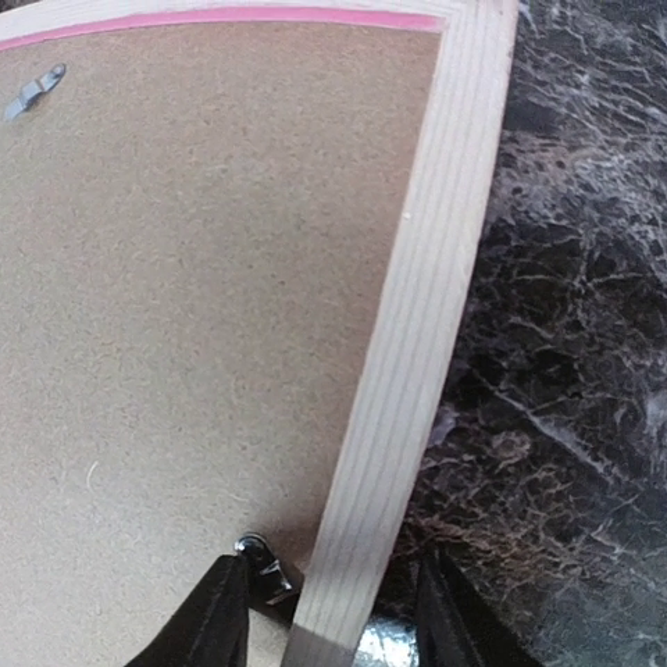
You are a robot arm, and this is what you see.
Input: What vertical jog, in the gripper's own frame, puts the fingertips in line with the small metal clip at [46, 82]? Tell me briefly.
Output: Shift 4.3 inches up.
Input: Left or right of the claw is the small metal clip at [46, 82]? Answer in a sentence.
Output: With respect to the fingers, the small metal clip at [46, 82] is located on the left.
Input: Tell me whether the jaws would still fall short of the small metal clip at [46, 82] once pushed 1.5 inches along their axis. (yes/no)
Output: Yes.
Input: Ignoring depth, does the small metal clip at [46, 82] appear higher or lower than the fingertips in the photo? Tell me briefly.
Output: The small metal clip at [46, 82] is higher in the photo.
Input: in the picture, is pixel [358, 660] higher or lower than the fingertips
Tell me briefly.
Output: In the picture, pixel [358, 660] appears lower than the fingertips.
